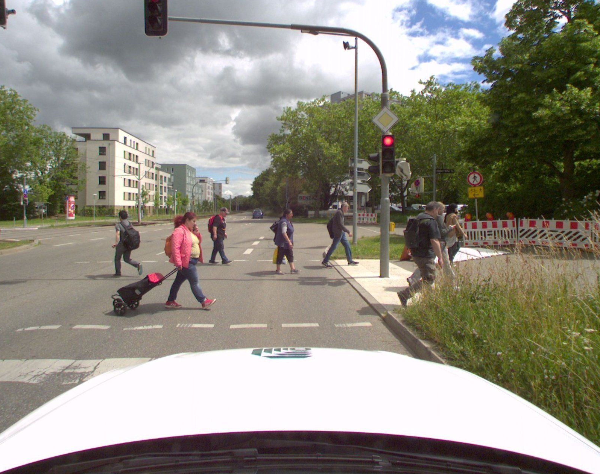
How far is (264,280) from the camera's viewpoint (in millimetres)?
8090

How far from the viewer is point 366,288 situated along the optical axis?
23.1 ft

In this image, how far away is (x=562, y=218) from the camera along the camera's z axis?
16.3 meters

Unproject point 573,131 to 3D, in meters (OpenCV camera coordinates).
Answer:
(9.10, -3.51, 12.62)

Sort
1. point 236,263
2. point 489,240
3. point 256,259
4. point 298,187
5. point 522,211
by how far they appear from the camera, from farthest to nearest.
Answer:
point 298,187 → point 522,211 → point 489,240 → point 256,259 → point 236,263

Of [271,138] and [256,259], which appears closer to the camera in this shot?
[256,259]

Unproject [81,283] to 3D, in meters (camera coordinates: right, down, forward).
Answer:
(-4.76, 0.99, 7.69)

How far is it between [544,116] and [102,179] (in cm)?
7355

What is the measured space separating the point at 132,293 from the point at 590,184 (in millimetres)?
18979

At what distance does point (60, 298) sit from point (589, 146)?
51.8 feet

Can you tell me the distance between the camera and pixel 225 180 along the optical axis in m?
52.1

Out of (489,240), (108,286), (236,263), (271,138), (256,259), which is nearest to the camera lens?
(108,286)

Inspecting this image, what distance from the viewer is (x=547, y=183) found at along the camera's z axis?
735 inches

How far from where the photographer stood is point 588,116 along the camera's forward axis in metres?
12.5

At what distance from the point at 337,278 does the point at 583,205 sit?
11896 mm

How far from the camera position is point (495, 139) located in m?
16.7

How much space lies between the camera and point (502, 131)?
54.9ft

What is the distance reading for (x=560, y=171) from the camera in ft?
52.8

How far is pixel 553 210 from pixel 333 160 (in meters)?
24.2

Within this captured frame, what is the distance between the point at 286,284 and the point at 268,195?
210ft

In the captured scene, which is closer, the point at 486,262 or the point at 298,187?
the point at 486,262

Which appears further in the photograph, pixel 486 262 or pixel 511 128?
pixel 511 128

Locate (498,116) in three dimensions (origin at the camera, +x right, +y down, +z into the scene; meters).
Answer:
(8.62, -5.23, 16.21)
